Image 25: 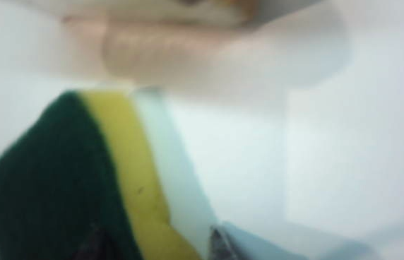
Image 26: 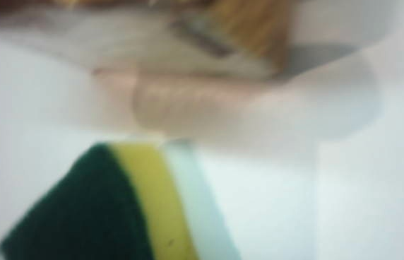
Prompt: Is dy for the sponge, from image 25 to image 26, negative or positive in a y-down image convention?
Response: positive

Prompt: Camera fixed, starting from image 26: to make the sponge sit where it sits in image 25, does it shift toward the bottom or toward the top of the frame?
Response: toward the top

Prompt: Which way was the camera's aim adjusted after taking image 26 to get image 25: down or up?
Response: down

